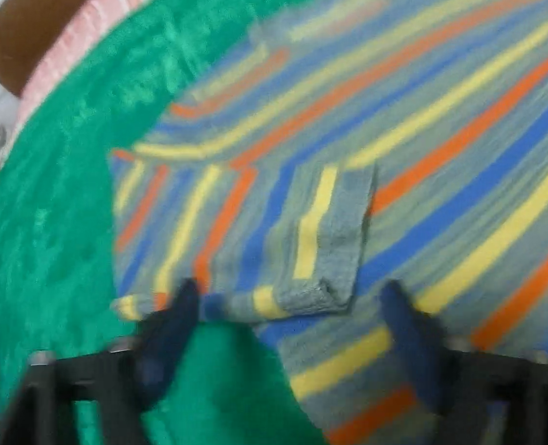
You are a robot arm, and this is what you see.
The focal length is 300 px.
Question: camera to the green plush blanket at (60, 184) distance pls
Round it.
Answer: 31 centimetres.

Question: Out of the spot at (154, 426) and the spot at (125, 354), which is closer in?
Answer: The spot at (125, 354).

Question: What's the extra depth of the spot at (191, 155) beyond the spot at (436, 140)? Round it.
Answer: 8 centimetres.

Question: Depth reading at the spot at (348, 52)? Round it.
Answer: 19 centimetres.

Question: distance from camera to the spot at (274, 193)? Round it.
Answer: 16 centimetres.

